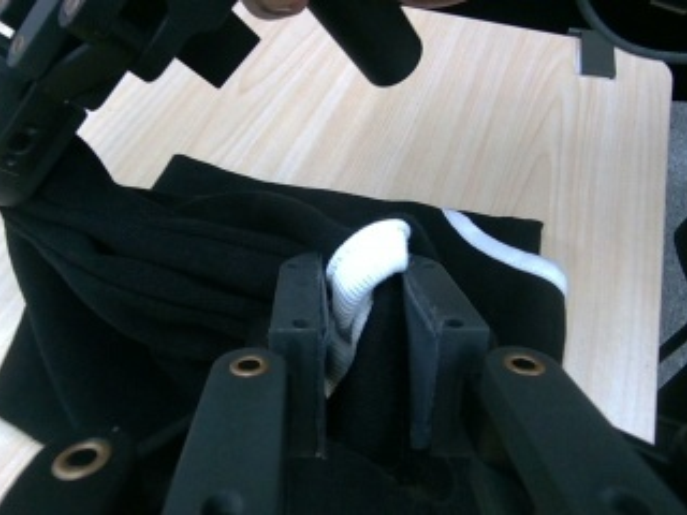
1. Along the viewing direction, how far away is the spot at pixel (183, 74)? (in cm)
I'd estimate 32.5 centimetres.
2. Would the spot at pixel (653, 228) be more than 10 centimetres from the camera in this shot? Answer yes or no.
Yes
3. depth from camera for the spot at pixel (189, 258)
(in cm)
Looks like 12.9 centimetres.
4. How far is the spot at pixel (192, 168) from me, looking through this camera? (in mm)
276 millimetres from the camera.
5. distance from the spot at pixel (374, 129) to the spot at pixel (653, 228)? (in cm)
Around 16.3 centimetres.
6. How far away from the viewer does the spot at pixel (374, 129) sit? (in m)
Approximately 0.294 metres.
